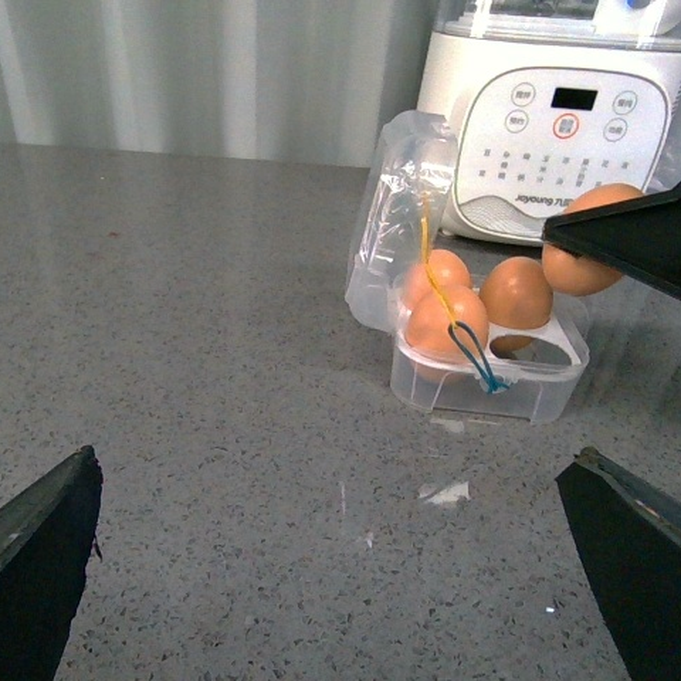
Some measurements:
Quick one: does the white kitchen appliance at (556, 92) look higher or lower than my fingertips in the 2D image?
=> higher
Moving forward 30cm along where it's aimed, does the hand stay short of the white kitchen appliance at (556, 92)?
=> yes
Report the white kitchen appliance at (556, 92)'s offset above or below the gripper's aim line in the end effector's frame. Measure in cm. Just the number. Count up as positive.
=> 2.5
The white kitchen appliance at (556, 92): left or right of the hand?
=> right
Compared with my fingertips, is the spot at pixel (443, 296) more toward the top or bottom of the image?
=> top
